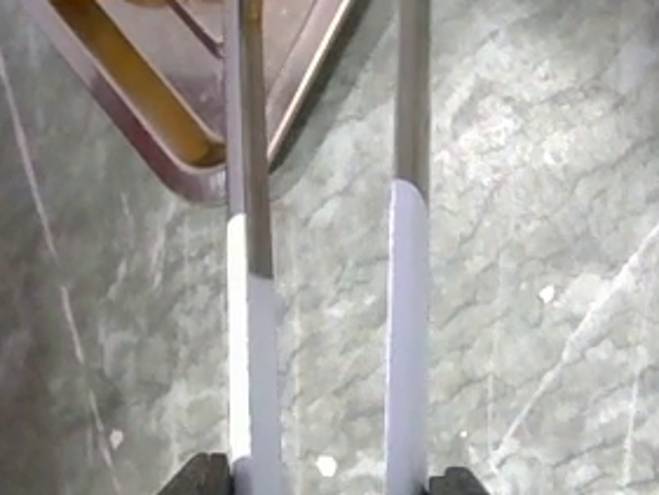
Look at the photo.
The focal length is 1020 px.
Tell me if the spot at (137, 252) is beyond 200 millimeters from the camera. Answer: yes
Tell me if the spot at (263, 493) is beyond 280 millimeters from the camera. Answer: no
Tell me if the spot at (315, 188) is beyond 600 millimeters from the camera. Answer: no
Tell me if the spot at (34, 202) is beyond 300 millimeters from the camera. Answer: yes
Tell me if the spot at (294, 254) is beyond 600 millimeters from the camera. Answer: no
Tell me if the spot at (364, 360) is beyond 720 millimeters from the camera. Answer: no
